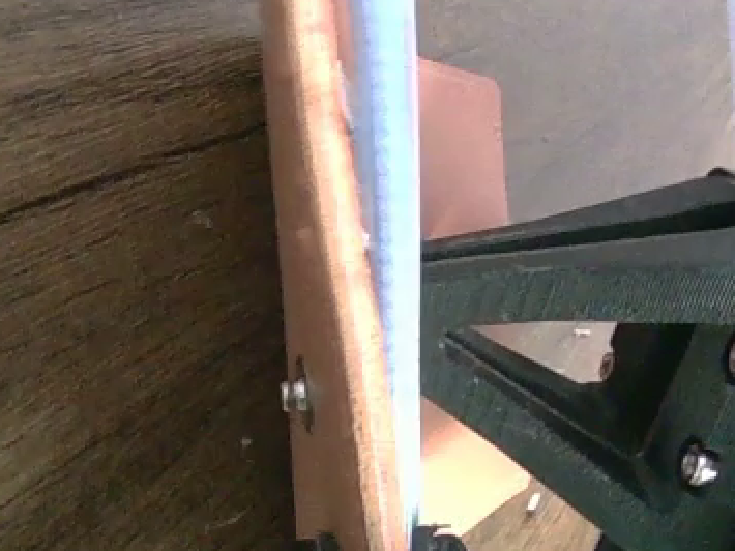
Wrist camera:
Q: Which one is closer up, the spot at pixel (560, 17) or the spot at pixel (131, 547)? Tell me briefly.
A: The spot at pixel (131, 547).
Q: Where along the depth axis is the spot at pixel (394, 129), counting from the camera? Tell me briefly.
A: Maybe 88 mm.
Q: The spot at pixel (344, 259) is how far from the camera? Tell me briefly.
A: It's 80 mm away.
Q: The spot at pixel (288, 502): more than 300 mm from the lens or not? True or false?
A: False.
